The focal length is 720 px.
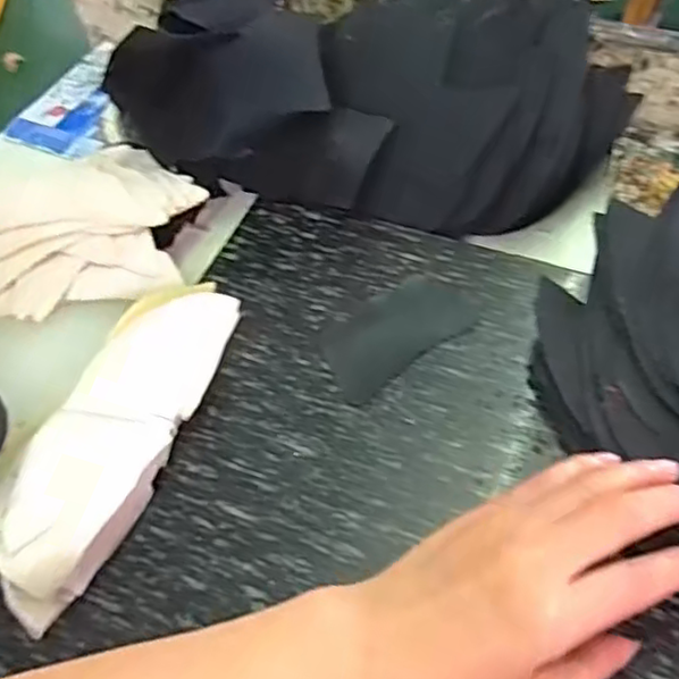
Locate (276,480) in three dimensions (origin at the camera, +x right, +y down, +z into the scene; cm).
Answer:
(-3.3, 7.5, 40.2)

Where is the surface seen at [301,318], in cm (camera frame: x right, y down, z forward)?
(-2.3, -1.4, 45.9)

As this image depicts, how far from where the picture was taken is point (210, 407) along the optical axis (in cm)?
43.4

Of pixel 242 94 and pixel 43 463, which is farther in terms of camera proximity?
pixel 242 94

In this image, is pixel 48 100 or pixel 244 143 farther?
pixel 48 100

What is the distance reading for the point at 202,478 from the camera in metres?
0.41

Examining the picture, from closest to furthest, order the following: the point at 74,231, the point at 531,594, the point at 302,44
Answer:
the point at 531,594, the point at 302,44, the point at 74,231

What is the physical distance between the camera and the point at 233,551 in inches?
15.12

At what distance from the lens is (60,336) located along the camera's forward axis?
18.74 inches

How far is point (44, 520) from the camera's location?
36.8 centimetres

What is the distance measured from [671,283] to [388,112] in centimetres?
20.7

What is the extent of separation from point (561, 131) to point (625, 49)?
78mm

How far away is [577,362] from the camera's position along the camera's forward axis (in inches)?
14.97

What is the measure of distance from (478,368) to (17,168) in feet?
1.40

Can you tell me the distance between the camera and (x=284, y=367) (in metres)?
0.44

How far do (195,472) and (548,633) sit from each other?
8.36 inches

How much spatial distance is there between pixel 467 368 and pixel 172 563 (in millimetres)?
188

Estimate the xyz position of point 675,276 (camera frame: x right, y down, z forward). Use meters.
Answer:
(0.179, -0.033, 0.370)

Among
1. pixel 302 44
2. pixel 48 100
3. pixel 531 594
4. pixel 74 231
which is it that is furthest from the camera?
pixel 48 100

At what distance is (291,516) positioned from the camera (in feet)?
1.28

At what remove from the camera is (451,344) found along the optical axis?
1.408 ft

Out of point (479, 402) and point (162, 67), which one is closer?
point (479, 402)

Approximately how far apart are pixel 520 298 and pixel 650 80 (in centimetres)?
18.0
